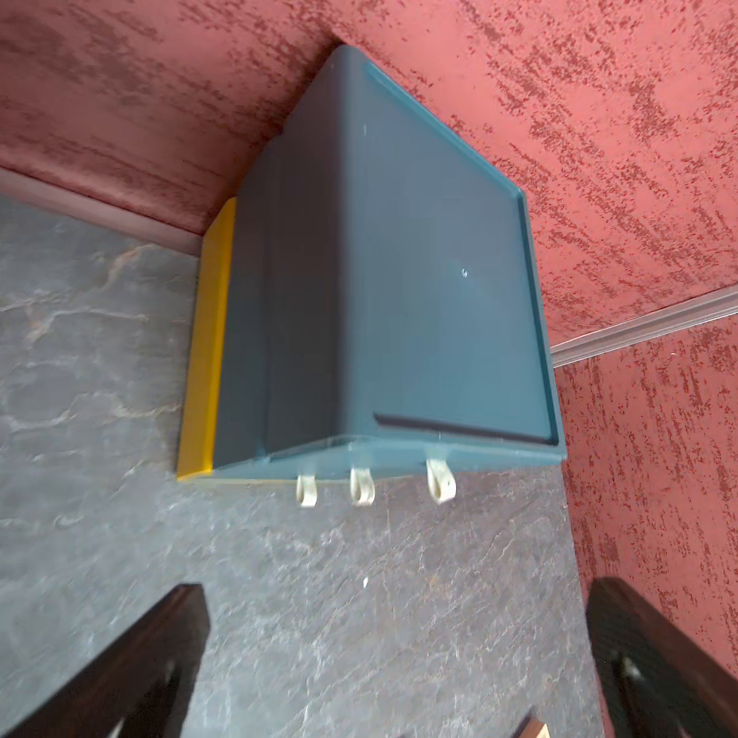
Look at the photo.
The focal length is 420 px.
Operator: Scanning the photo from its left edge to its right, does the centre come after or before the yellow strip?
Robot: After
Operator: Suppose someone nudged the yellow strip closer to the gripper. In the camera's view, would it shift left or right?
Robot: Right
